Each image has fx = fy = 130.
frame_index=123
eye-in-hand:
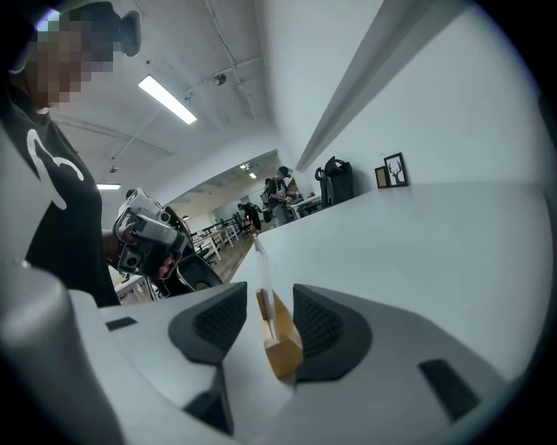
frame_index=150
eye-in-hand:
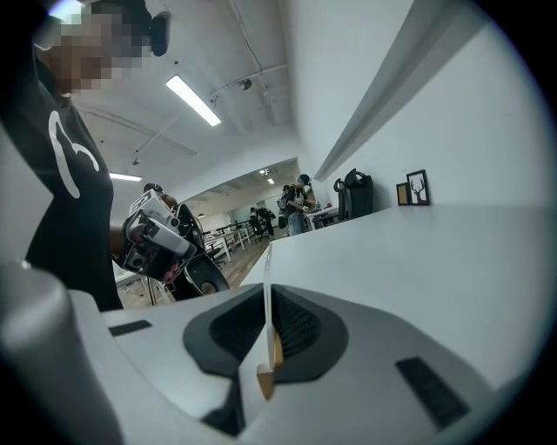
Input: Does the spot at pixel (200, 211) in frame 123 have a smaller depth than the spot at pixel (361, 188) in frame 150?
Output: No.
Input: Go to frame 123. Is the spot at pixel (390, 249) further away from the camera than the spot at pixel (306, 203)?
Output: No.
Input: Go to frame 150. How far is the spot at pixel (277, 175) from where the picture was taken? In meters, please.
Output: 4.22m.
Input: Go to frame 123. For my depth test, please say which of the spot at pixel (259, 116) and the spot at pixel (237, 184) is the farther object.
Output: The spot at pixel (237, 184).
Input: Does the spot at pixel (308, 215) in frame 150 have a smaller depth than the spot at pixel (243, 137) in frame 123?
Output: Yes.
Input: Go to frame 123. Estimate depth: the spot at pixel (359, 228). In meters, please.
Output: 0.41m.
